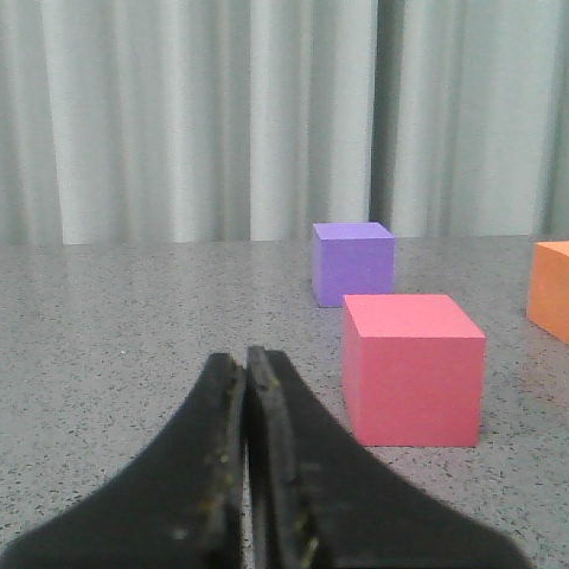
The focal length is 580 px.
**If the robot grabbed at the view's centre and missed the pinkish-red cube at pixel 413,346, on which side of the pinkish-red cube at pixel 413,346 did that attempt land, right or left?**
Left

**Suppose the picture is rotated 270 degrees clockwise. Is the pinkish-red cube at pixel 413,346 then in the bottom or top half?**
Top

